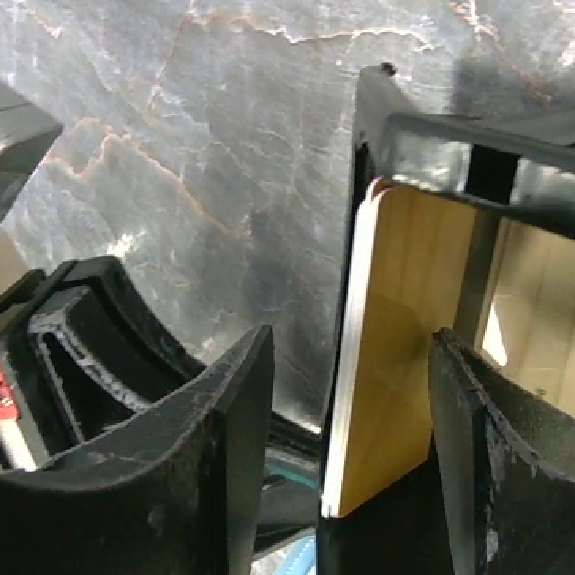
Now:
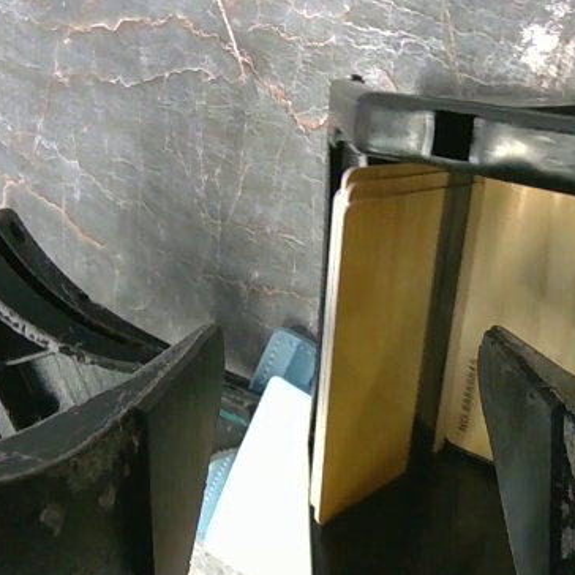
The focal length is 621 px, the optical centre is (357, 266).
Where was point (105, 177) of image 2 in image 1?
[244, 150]
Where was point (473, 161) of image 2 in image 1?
moved
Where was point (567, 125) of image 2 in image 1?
moved
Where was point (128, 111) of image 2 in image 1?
[290, 73]
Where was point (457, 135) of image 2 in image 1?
moved
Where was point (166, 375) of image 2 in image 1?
on the gripper
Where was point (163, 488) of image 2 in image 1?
on the gripper
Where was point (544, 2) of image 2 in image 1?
out of view
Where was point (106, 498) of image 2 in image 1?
on the gripper
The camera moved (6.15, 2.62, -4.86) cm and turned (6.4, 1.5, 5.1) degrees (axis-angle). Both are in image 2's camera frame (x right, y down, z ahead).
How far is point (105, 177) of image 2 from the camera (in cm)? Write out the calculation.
Same point in image 1: (244, 150)
Lens distortion: small
Without the rotation = (244, 150) rotated by (-6.4, -1.5, -5.1) degrees = (222, 231)
Parallax in x = 222 - 105 = 117 px
Pixels from centre = 222 - 357 = -135 px
Depth = (focal length * move right - pixels from centre * move ahead) / parallax = (621 * 6.15 - (-135) * (-4.86)) / 117 = (3819.15 - 656.1) / 117 = 3163.05 / 117 = 27.0 cm
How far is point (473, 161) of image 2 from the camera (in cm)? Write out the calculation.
Same point in image 1: it moved, so can't triangulate
Depth ≈ 10.1 cm
